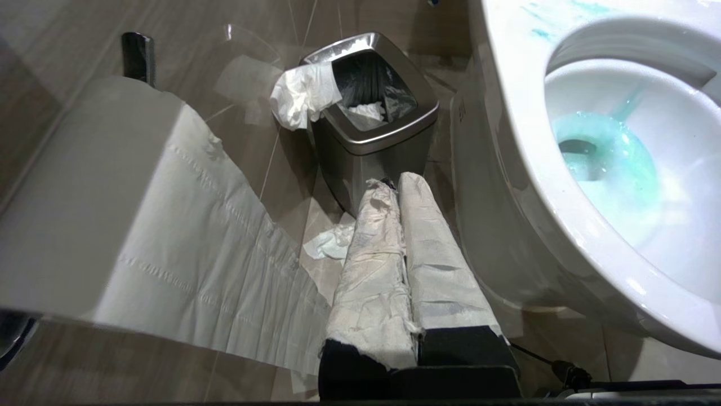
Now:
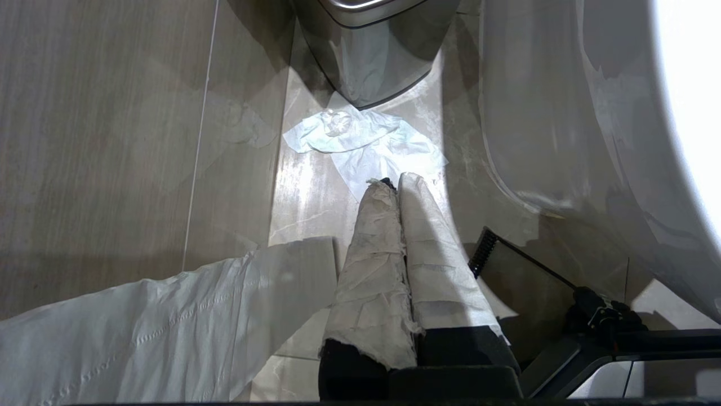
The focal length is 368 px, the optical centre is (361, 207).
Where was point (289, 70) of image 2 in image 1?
[311, 199]
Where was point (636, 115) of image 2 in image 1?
[519, 183]
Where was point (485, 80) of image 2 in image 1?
[458, 204]
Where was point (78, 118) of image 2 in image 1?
hidden
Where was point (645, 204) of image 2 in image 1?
[540, 235]
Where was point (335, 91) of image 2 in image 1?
[345, 212]
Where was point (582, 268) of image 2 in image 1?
[566, 358]
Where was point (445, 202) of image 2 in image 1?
hidden
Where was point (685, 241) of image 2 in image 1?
[562, 250]
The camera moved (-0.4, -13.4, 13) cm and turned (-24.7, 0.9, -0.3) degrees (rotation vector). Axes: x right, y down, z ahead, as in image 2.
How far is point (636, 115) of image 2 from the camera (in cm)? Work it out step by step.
Match in image 1: (519, 183)
Lens distortion: small
With the camera's turn undone = (519, 183) rotated by (24.7, -0.9, 0.3) degrees = (533, 10)
Shift in y = 10 - 115 = -105 px
Pixels from centre = 10 - 207 = -197 px
Depth = (focal length × move down - pixels from centre × move ahead) / shift = (368 × (-13.4) - (-197) × 13) / (-105) = (-4931.2 - (-2561)) / (-105) = -2370.2 / (-105) = 22.6 cm
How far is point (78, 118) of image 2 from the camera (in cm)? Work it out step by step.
Match in image 1: hidden, so can't triangulate
Depth by eye ≈ 21.2 cm
